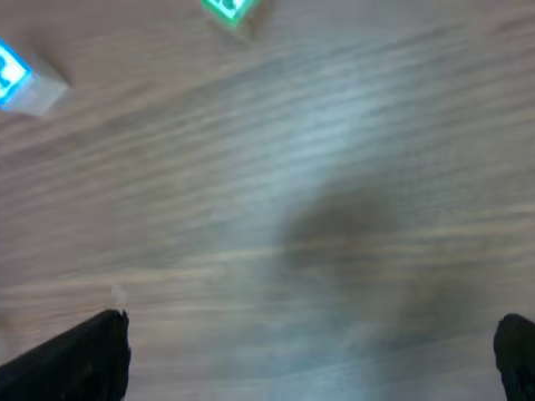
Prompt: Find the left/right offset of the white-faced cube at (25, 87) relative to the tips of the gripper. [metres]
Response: Approximately 0.175 metres left.

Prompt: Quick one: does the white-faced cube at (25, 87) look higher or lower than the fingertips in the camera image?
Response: The white-faced cube at (25, 87) is higher in the camera image.

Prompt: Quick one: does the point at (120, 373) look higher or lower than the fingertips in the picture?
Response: In the picture, the point at (120, 373) appears lower than the fingertips.

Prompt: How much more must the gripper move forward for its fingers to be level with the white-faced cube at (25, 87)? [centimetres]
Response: Looks like 14.4 centimetres.

